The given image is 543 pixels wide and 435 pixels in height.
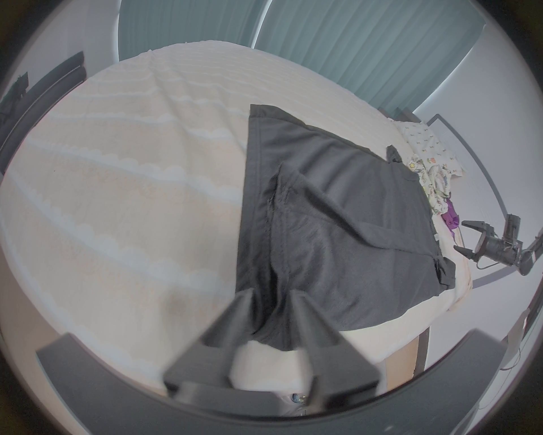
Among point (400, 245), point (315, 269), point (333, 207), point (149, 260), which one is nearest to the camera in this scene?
point (149, 260)

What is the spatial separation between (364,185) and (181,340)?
284 mm

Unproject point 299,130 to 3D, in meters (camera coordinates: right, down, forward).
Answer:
(0.044, -0.135, 0.205)

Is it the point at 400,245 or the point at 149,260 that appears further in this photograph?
the point at 400,245

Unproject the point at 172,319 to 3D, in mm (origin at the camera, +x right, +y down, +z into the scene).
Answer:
(-66, 69, 75)

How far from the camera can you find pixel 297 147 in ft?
0.60

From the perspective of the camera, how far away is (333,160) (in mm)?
202

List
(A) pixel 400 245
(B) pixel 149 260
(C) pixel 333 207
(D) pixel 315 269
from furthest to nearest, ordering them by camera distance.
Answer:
(A) pixel 400 245 → (C) pixel 333 207 → (D) pixel 315 269 → (B) pixel 149 260

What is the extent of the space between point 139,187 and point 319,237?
167mm

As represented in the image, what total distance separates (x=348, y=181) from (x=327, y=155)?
0.05 metres

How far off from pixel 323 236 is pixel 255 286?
74 millimetres

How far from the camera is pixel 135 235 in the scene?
8.7 centimetres

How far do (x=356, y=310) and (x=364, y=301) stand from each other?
0.046 feet

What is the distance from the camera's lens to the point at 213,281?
96 mm

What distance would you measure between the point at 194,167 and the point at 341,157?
0.21m

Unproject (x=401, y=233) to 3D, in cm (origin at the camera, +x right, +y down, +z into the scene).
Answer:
(21.1, 2.6, 18.9)

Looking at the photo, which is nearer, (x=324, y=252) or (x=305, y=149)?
(x=324, y=252)

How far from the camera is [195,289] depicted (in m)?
0.09

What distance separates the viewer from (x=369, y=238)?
0.490 feet

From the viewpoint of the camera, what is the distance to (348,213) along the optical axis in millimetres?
165

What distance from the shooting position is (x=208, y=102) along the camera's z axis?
18.0 centimetres

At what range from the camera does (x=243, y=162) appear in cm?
14.8

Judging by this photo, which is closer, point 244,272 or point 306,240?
point 244,272
